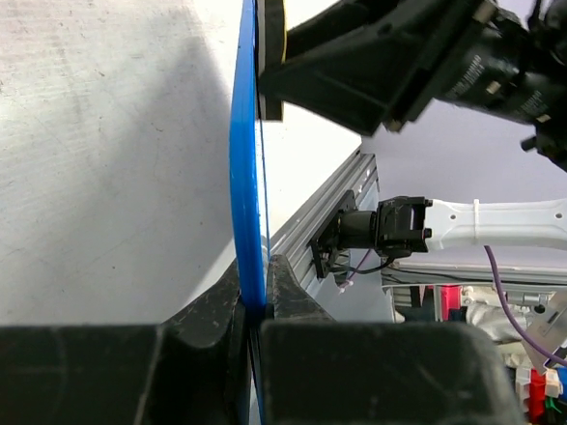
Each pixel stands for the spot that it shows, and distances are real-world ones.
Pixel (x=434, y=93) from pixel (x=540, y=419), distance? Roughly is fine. Roughly 299 cm
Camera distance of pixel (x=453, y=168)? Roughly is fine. Roughly 80 cm
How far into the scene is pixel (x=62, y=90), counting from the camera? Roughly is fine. Roughly 22 cm
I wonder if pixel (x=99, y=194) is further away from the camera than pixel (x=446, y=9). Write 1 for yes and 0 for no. 1
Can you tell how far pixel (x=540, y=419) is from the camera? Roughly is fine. Roughly 238 cm
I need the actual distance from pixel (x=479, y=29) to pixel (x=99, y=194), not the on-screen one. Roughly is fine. Roughly 24 cm
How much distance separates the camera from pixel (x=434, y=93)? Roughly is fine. Roughly 23 cm
